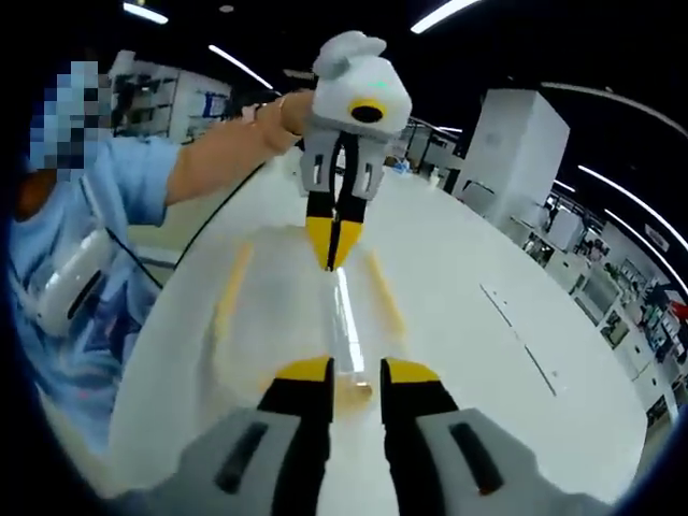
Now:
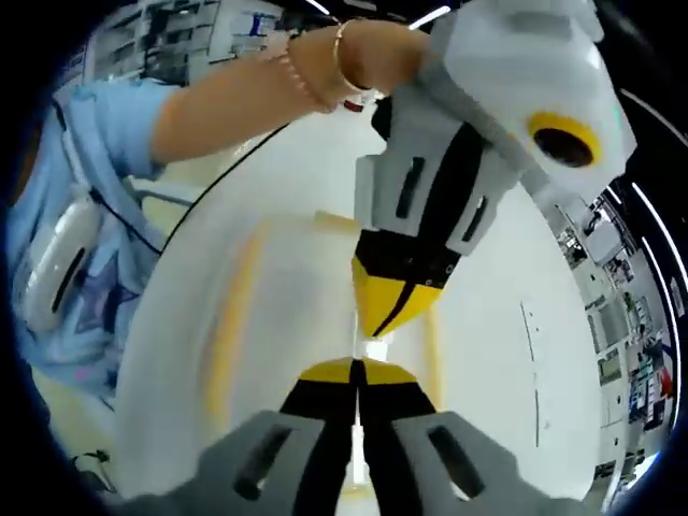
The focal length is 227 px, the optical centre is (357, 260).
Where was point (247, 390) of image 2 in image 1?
[242, 361]
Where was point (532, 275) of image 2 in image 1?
[488, 268]
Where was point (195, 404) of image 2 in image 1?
[195, 378]
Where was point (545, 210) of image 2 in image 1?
[502, 225]
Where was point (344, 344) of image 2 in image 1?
[318, 324]
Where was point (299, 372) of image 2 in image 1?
[284, 345]
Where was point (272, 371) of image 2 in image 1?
[262, 345]
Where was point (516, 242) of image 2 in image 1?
[465, 248]
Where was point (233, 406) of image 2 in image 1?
[230, 375]
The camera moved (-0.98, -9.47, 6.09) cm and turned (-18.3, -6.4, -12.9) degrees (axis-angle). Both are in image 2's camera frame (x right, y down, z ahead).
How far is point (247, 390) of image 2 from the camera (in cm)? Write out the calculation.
In image 1: (242, 361)
Lens distortion: too large to triangulate
Depth by eye ~ 14.4 cm
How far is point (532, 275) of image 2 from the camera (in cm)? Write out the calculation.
In image 1: (488, 268)
Lens distortion: too large to triangulate
Depth by eye ~ 42.5 cm
